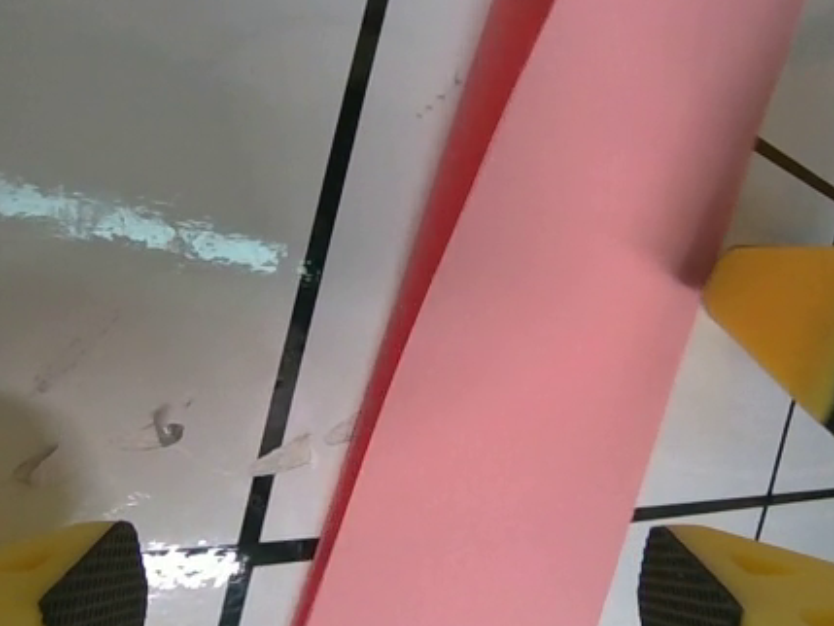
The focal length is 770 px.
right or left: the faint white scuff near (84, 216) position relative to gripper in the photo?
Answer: Left.
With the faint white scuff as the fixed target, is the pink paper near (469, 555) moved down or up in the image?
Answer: Up.
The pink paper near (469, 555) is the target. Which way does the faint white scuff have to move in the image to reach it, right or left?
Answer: Right.
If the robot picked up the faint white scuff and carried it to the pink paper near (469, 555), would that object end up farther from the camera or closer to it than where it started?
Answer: Farther.
